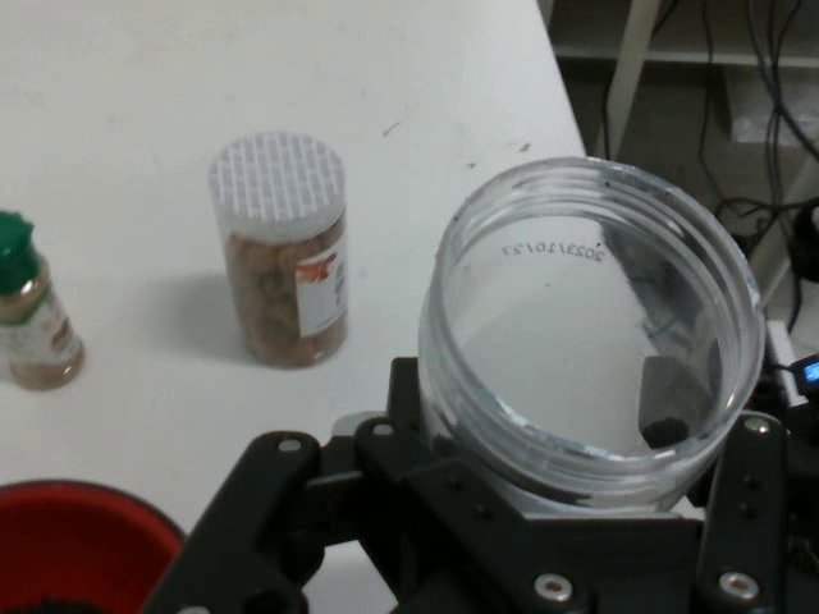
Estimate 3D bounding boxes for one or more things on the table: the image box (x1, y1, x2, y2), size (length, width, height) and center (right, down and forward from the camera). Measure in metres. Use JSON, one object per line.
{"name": "plastic jar of nuts", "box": [210, 132, 347, 367], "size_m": [0.059, 0.059, 0.118], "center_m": [-0.065, -0.023, 0.408]}

